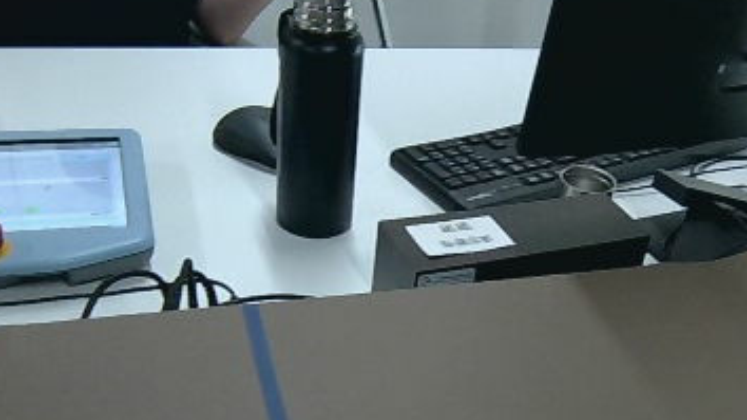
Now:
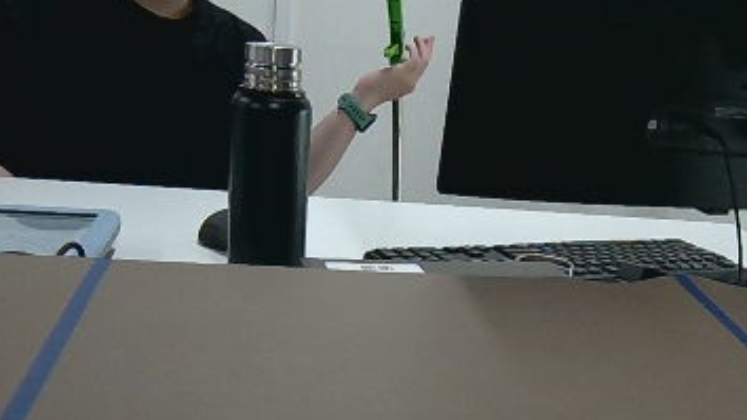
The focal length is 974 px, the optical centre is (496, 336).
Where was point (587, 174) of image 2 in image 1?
[657, 123]
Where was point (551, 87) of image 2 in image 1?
[635, 49]
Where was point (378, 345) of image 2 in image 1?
[557, 411]
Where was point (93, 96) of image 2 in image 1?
out of view
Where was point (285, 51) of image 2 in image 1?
out of view
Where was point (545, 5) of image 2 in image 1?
out of view
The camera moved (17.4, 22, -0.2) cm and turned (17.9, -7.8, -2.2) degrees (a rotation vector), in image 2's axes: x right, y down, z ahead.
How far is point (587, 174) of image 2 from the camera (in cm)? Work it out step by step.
Same point in image 1: (657, 123)
Lens distortion: small
With the camera's turn undone = (657, 123) rotated by (-17.9, 7.8, 2.2) degrees = (796, 438)
Shift in y = 438 - 174 = 264 px
Pixels from centre = 438 - 336 = 102 px
Depth = (focal length · move down - pixels from centre · move ahead) / shift = (974 · 22 - 102 · (-0.2)) / 264 = (21428 - (-20.4)) / 264 = 21448.4 / 264 = 81.2 cm
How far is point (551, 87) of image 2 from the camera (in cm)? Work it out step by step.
Same point in image 1: (635, 49)
Lens distortion: small
With the camera's turn undone = (635, 49) rotated by (-17.9, 7.8, 2.2) degrees = (771, 366)
Shift in y = 366 - 87 = 279 px
Pixels from centre = 366 - 336 = 30 px
Depth = (focal length · move down - pixels from centre · move ahead) / shift = (974 · 22 - 30 · (-0.2)) / 279 = (21428 - (-6)) / 279 = 21434 / 279 = 76.8 cm
